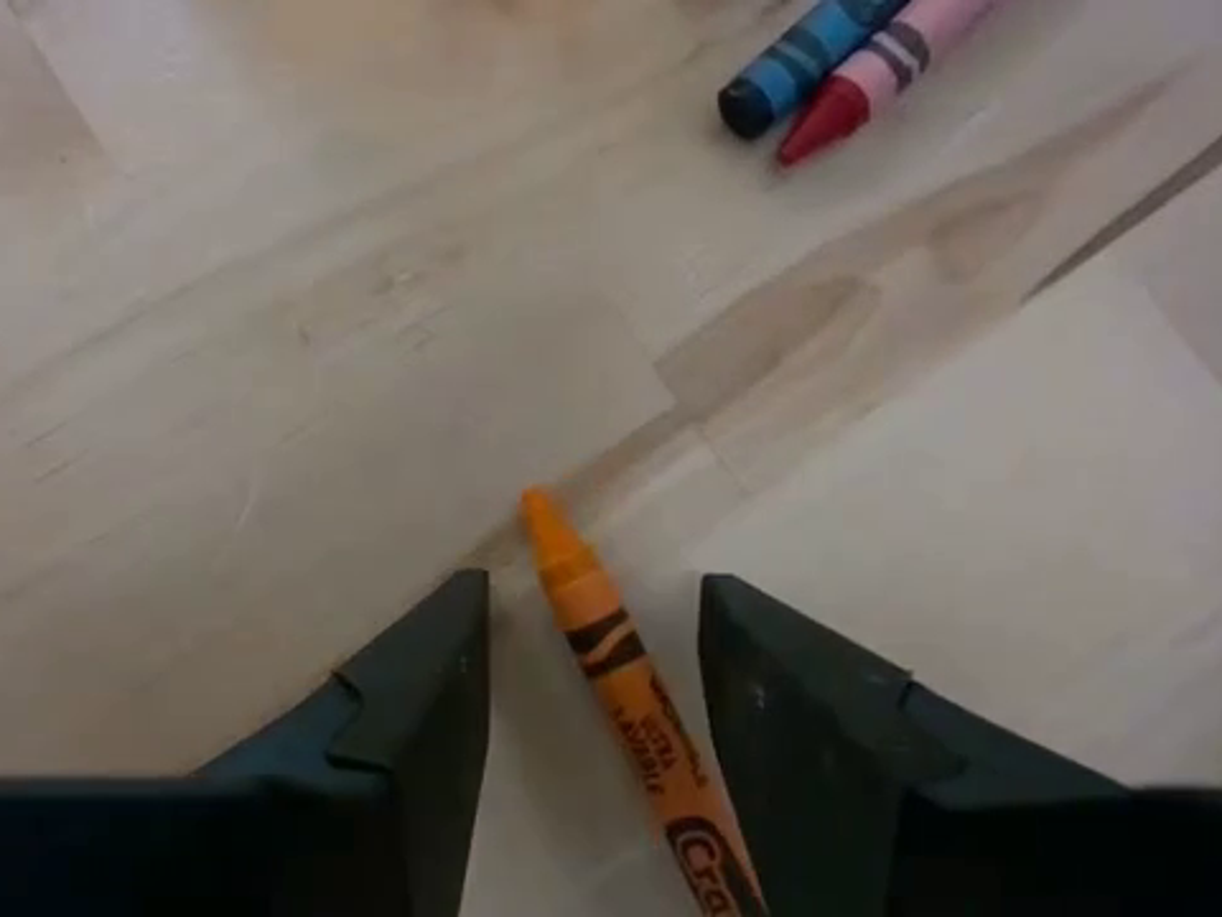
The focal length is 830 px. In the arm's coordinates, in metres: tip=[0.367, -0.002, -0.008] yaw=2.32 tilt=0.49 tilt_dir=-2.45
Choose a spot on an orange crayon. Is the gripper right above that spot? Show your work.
Orange crayon: at (617, 701)
Going straight down, the gripper lands at: (600, 610)
Offset right in the image ≈ 0.000 m
Offset up in the image ≈ -0.011 m
Image right, in the arm's axes = (cos(yaw), sin(yaw)) = (cos(2.32), sin(2.32)) = (-0.681, 0.732)
Image up, in the arm's axes = (-sin(yaw), cos(yaw)) = (-0.732, -0.681)
Move = offset right * image right + offset up * image up = 0.000 * (-0.681, 0.732) + (-0.011) * (-0.732, -0.681) = (0.008, 0.007) m
New position = tip + move = (0.367, -0.002) + (0.008, 0.007) = (0.375, 0.005) m
Distance to move = sqrt(0.008^2 + 0.007^2) = 0.011 m
Lined up (within 0.02 m)? 0.011 < 0.02, so yes
